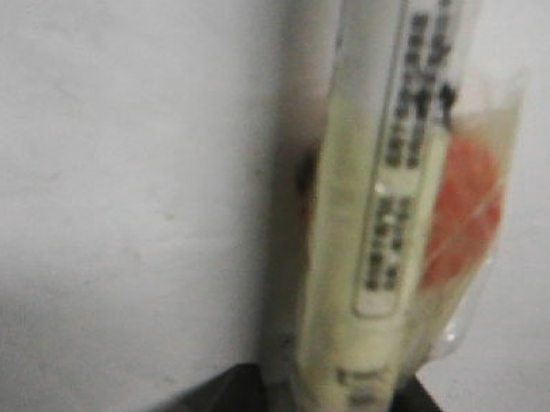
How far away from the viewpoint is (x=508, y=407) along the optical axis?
0.488 ft

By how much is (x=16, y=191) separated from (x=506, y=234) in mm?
83

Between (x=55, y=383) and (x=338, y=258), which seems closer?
(x=338, y=258)

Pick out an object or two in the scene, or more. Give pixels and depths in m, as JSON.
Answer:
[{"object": "marker pen", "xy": [393, 219], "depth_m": 0.083}]

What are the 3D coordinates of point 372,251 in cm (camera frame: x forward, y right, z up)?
(8.5, 1.2, -0.6)

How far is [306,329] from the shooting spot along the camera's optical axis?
0.095 m

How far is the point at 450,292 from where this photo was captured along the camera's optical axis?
0.113 metres

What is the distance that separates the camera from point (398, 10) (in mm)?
73

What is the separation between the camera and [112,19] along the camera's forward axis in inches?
3.58

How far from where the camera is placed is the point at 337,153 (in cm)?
8.2

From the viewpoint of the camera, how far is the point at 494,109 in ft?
0.365

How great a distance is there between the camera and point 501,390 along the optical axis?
5.73 inches

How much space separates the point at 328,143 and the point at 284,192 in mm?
25

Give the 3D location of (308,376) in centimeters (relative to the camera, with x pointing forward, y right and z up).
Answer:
(9.7, 0.5, -2.4)

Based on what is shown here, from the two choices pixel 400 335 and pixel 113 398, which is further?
pixel 113 398
